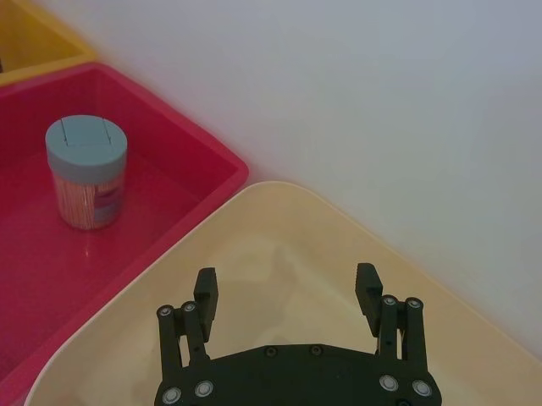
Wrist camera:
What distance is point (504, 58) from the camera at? about 180 mm
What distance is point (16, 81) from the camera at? about 250 mm
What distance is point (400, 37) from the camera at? about 201 mm
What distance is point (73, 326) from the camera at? about 161 mm
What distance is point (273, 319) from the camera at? about 276 mm
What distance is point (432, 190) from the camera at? about 239 mm
